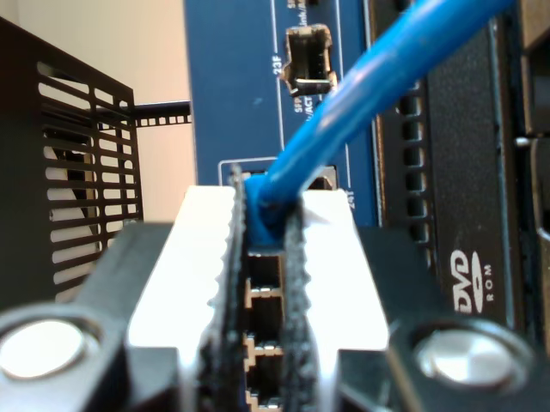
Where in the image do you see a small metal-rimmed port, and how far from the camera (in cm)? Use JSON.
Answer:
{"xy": [309, 58], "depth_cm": 13.5}

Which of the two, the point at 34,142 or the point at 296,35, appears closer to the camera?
the point at 296,35

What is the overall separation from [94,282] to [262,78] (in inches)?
2.96

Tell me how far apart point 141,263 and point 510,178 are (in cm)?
8.6

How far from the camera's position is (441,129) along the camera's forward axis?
12.2 centimetres

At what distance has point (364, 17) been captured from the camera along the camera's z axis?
0.134m

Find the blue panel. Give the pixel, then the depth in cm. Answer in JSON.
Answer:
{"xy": [232, 87], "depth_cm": 13.4}

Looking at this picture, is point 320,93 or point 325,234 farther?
point 320,93

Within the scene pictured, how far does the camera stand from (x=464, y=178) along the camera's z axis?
12.2 cm

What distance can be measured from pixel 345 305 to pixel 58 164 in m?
0.367

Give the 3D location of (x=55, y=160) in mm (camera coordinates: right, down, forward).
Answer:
(-166, -33, 389)

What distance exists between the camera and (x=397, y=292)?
0.255ft

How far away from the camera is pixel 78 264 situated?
15.98 inches

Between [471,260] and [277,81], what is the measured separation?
65mm

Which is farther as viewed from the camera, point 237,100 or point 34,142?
point 34,142

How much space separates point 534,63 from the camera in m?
0.117

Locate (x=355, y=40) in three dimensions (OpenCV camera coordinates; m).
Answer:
(0.019, -0.042, 0.135)

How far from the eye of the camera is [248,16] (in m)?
0.133

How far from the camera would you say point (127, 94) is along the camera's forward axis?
0.579 metres
